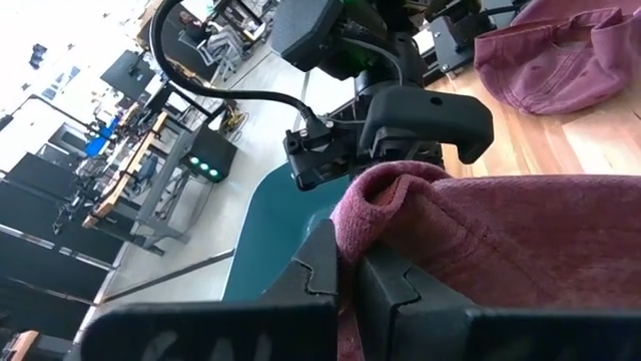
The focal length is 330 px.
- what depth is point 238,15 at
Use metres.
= 4.75
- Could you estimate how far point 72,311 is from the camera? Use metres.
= 3.90
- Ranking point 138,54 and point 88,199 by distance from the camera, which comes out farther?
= point 138,54
